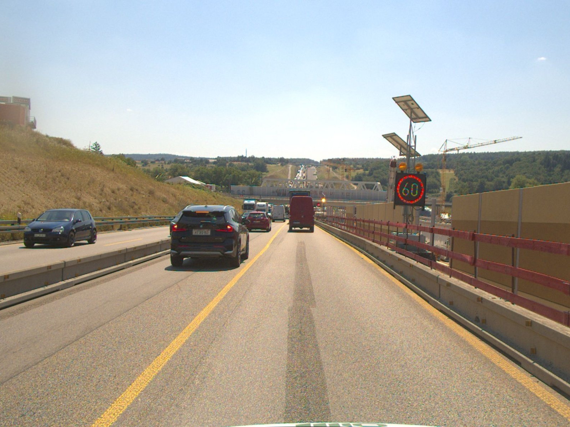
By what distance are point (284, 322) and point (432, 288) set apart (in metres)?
3.39

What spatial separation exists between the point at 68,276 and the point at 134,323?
432cm

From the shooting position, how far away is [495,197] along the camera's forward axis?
24761mm

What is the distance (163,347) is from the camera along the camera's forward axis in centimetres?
638

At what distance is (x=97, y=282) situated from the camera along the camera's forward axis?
1208 cm

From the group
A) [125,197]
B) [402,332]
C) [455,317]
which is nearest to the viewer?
[402,332]

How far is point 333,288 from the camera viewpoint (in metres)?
11.4

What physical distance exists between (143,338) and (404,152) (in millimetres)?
22186

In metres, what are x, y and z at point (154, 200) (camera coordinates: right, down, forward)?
(-17.87, -1.70, 79.47)

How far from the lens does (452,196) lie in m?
31.7

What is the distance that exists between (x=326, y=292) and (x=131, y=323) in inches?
166

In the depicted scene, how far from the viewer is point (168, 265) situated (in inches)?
627

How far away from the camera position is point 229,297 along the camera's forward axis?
1004 centimetres

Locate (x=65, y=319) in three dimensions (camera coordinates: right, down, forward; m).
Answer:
(-2.98, 1.38, 7.98)

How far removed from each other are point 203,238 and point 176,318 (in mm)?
6458

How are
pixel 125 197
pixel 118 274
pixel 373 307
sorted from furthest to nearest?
pixel 125 197
pixel 118 274
pixel 373 307

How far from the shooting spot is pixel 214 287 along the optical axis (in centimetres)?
1136

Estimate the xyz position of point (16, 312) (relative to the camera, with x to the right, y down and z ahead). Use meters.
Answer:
(-3.93, 1.38, 8.63)

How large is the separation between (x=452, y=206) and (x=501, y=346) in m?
26.0

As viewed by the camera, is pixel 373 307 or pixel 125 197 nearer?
pixel 373 307

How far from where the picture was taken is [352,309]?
900 centimetres

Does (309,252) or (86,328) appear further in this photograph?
(309,252)

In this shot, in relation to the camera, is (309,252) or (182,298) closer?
(182,298)
